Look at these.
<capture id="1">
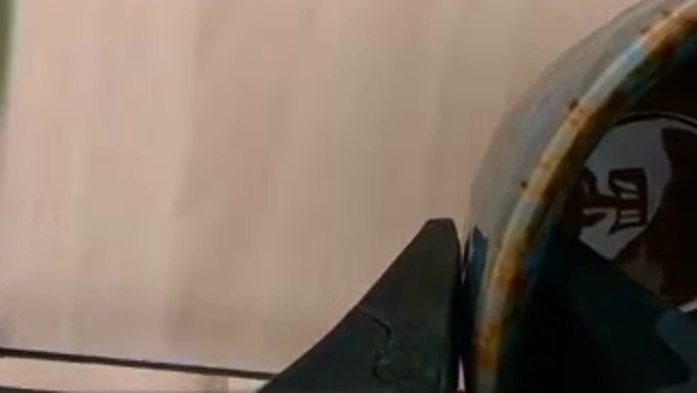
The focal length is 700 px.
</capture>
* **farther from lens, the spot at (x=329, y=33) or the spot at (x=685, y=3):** spot at (x=329, y=33)
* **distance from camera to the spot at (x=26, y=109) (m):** 0.19
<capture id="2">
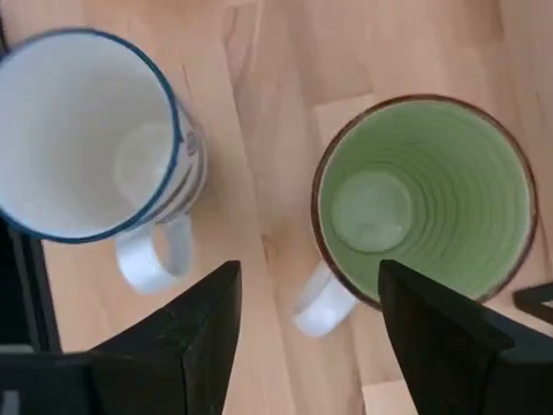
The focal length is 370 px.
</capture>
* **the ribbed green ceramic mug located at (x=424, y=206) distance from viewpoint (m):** 0.22
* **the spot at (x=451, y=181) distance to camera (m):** 0.19
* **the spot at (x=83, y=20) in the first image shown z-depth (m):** 0.18
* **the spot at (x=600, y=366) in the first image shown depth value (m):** 0.07
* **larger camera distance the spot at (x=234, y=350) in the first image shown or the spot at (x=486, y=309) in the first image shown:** spot at (x=234, y=350) in the first image shown
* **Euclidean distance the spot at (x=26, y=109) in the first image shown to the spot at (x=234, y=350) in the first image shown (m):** 0.08
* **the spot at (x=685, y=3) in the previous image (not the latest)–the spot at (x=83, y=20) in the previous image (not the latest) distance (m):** 0.15
